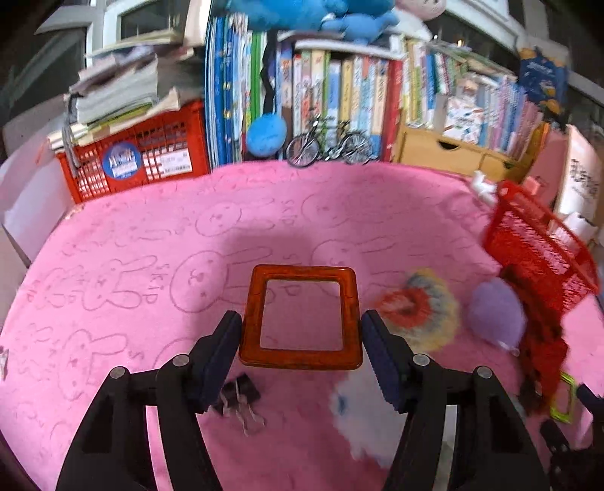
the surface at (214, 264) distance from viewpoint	8.6 inches.
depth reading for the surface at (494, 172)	16.3 inches.
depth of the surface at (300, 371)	5.8 inches.
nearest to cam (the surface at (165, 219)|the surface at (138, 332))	The surface at (138, 332).
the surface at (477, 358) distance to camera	5.7 inches.
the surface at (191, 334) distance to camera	6.4 inches.
